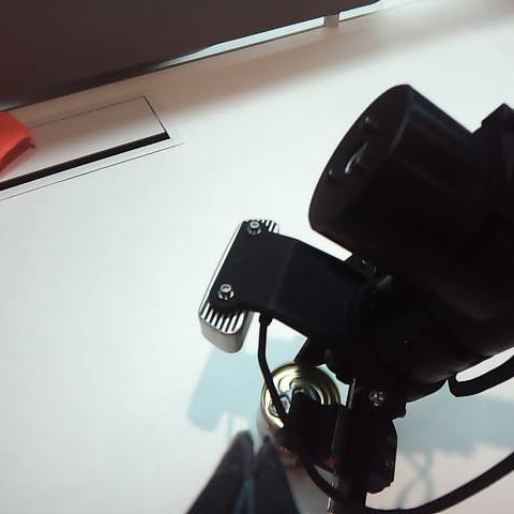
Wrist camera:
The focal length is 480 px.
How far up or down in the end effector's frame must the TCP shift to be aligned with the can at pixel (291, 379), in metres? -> 0.155 m down.
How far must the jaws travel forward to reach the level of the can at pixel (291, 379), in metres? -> 0.187 m.
